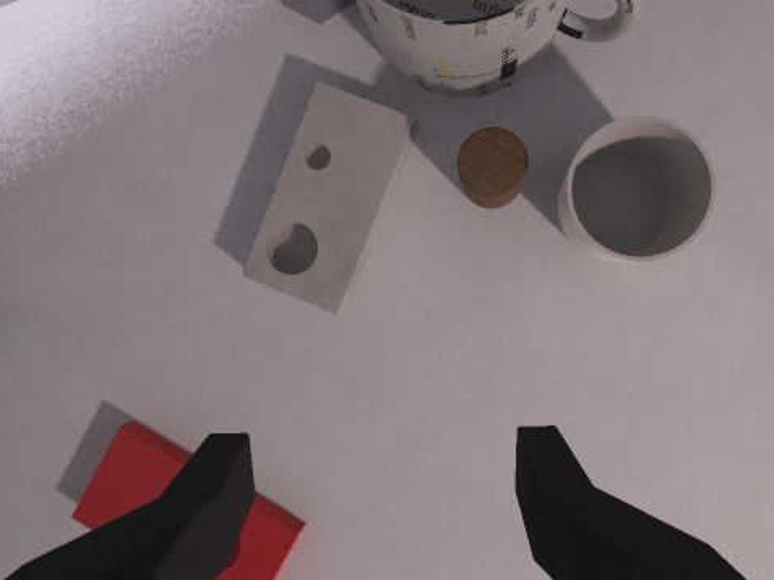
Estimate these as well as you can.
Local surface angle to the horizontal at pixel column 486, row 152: 0 degrees
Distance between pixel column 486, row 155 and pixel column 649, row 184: 3 in
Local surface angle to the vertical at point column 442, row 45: 0 degrees
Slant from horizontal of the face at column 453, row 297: 0 degrees
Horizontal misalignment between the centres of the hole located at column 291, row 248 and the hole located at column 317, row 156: 2 in
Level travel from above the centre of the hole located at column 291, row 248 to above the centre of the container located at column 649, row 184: 6 in
